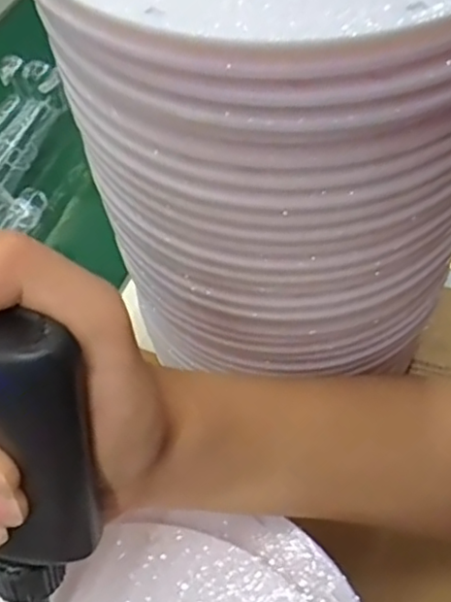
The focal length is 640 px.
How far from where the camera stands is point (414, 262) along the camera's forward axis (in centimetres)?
28.8

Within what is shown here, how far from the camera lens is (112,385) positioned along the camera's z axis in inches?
7.28

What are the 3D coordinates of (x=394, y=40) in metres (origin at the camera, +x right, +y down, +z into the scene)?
(0.046, -0.071, 0.175)

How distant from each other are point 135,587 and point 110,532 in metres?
0.027

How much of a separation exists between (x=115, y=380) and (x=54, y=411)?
0.76 inches

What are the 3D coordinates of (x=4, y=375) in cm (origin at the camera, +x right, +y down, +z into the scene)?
(-5.7, 1.9, 16.8)

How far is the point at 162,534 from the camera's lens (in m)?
0.279

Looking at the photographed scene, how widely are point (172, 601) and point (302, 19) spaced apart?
223 mm

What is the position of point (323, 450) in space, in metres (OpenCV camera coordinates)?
(0.041, 0.062, 0.264)

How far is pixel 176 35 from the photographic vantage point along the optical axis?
0.584ft

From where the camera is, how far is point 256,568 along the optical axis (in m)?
0.268

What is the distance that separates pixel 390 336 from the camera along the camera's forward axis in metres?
0.341

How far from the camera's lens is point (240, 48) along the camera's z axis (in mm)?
177

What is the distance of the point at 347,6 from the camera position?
0.586ft

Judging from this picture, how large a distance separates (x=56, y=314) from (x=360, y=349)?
20.2cm

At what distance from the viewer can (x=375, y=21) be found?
174 mm

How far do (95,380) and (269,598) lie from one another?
138 millimetres

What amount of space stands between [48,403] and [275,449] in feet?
0.361
